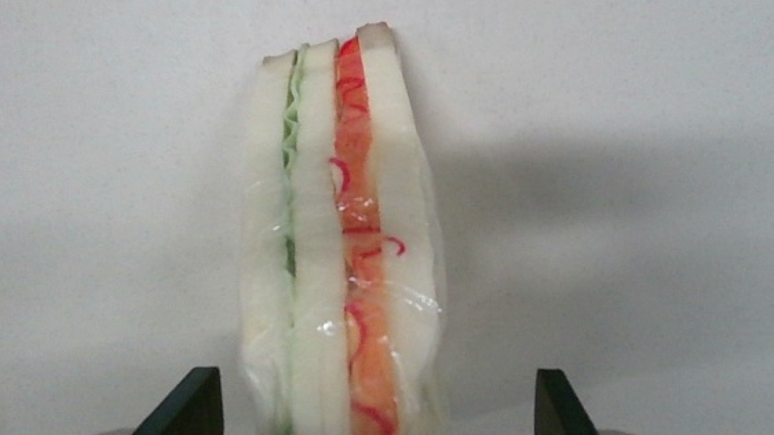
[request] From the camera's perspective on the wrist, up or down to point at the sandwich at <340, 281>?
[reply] up
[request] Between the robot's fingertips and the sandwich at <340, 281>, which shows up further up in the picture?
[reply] the sandwich at <340, 281>
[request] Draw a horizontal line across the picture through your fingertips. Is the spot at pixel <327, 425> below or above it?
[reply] below
